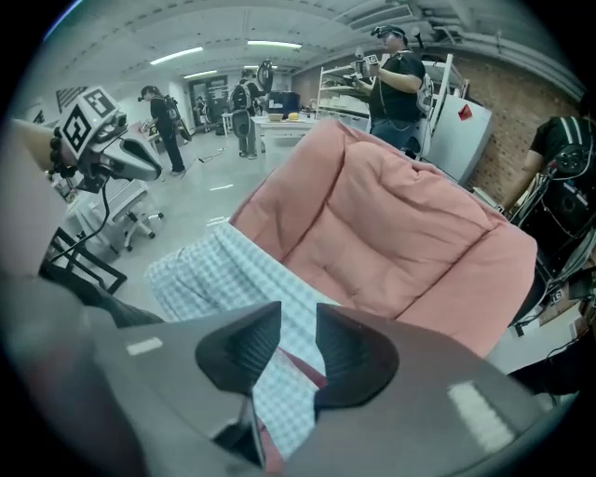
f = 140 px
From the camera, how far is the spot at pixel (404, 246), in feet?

0.9 feet

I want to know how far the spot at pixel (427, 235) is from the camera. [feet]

0.7 feet

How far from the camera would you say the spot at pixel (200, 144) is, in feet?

10.5 feet

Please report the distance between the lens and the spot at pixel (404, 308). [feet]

0.8 feet

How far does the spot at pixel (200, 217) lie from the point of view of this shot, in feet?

4.0 feet

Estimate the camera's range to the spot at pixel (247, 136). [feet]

6.8 feet

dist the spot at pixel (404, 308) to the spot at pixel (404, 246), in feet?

0.5 feet

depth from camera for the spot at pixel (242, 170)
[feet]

6.4 feet

